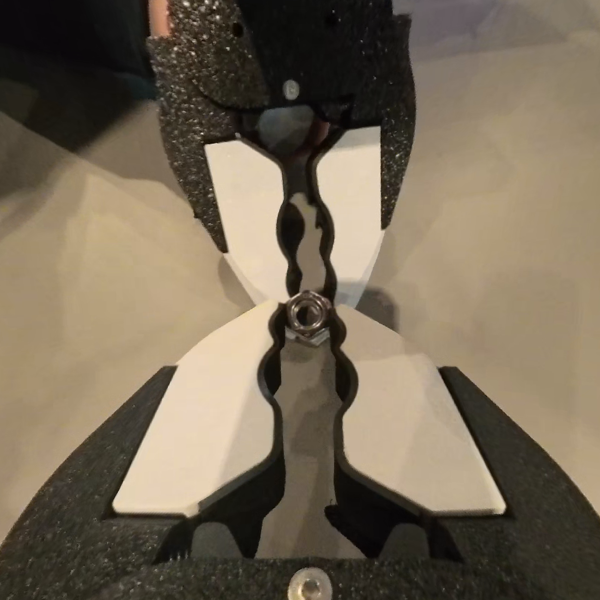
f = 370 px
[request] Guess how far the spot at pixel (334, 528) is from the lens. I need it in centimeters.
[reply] Estimated at 15.7 cm.
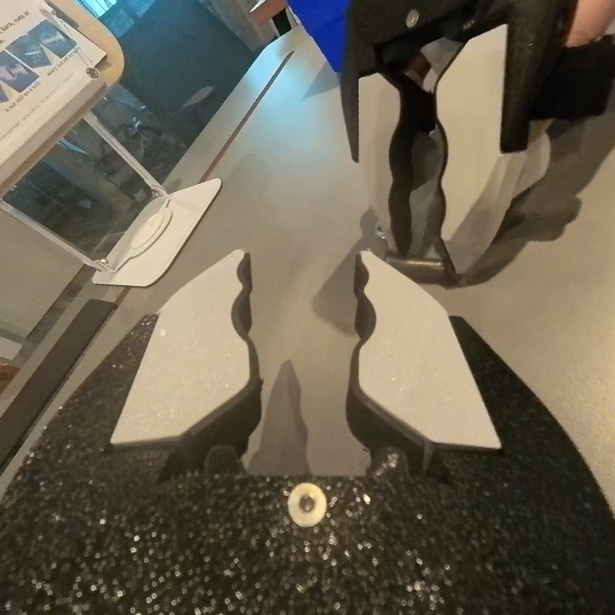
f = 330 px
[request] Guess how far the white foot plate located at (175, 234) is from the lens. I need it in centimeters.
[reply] Estimated at 39.3 cm.
